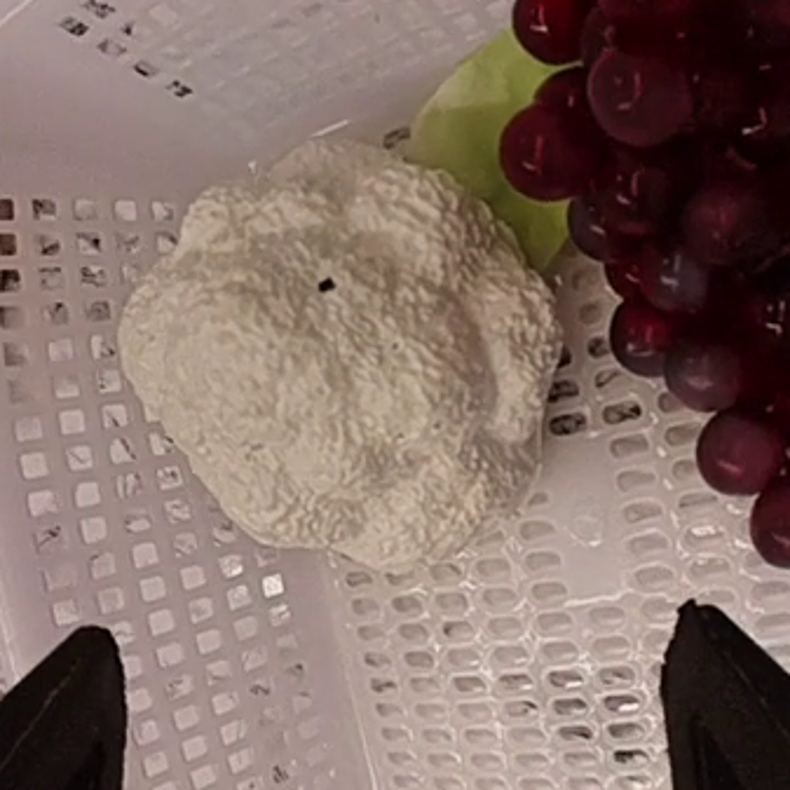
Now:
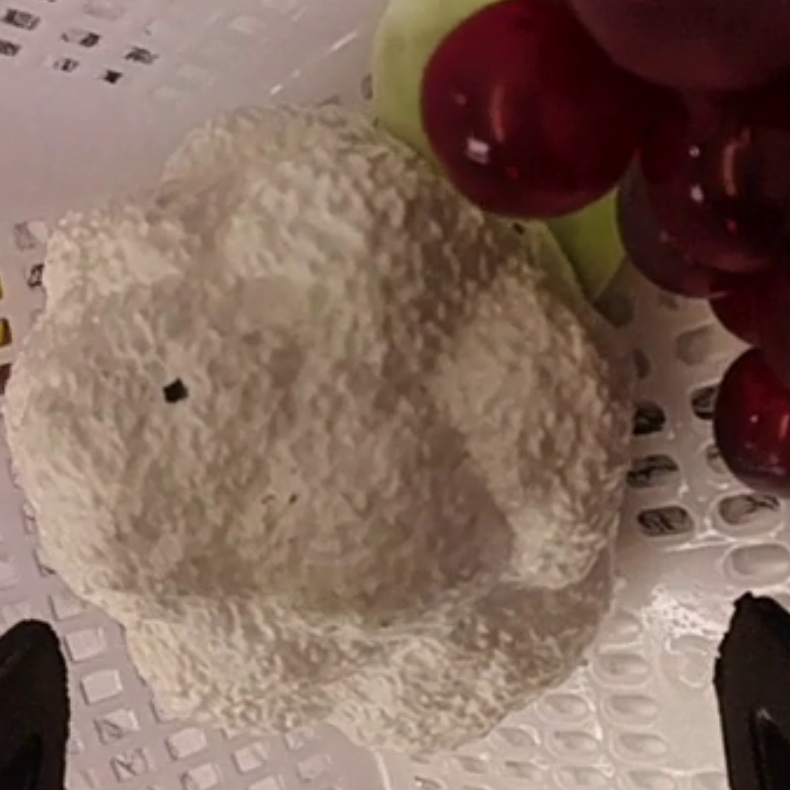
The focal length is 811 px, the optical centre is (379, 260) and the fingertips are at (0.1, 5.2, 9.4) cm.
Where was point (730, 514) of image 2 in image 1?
[608, 418]
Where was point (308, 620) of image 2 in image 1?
[388, 427]
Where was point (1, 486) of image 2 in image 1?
[87, 390]
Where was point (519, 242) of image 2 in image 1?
[503, 235]
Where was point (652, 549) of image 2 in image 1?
[559, 443]
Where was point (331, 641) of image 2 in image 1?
[393, 449]
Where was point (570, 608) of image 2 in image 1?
[517, 458]
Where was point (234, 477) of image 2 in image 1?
[360, 334]
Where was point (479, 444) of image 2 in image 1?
[487, 332]
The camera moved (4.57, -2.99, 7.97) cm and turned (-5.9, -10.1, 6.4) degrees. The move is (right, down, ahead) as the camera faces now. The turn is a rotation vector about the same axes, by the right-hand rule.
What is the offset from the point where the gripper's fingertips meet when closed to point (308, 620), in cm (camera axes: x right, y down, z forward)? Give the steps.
Same point in image 1: (388, 427)
Lens distortion: noticeable, but triangulation still works here
Without the rotation = (388, 427) rotated by (5.9, 10.1, -6.4) degrees = (545, 334)
Disparity in y = 334 - 620 = -286 px
Pixels from centre = 334 - 260 = 74 px
Depth = (focal length · move down - pixels from centre · move ahead) / disparity = (811 · (-2.99) - 74 · 7.97) / (-286) = (-2424.89 - 589.78) / (-286) = -3014.67 / (-286) = 10.5 cm
Right of the camera ≈ -1.0 cm
Down from the camera ≈ 5.0 cm
From the fingertips = (right, down, depth) - fingertips = (-1.0, 5.0, 10.5) - (0.1, 5.2, 9.4) = (-1.1, -0.2, 1.1) cm
Between the fingers? maybe
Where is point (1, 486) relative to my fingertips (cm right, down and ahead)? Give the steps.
Same point in image 1: (87, 390)
Lens distortion: too large to triangulate
Depth ≈ 17.0 cm
Right of the camera ≈ -8.8 cm
Down from the camera ≈ 5.3 cm
From the fingertips = (right, down, depth) - fingertips = (-8.8, 5.3, 17.0) - (0.1, 5.2, 9.4) = (-8.9, 0.1, 7.6) cm
Between the fingers? no
